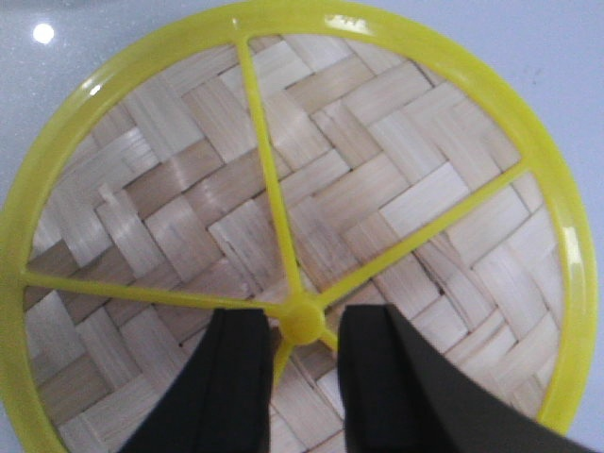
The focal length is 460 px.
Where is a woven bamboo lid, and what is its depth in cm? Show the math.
Location: (294, 175)
Endpoints: (33, 237), (564, 239)
Size in pixels = sqrt((564 - 33)**2 + (239 - 237)**2) = 531 px
Physical size ~ 18.6 cm
Distance from the camera = focal length * physical size / size in pixels = 460 * 18.6 / 531 = 16.1 cm
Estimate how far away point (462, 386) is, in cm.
8.0
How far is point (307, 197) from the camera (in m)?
0.151
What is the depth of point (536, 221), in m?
0.167
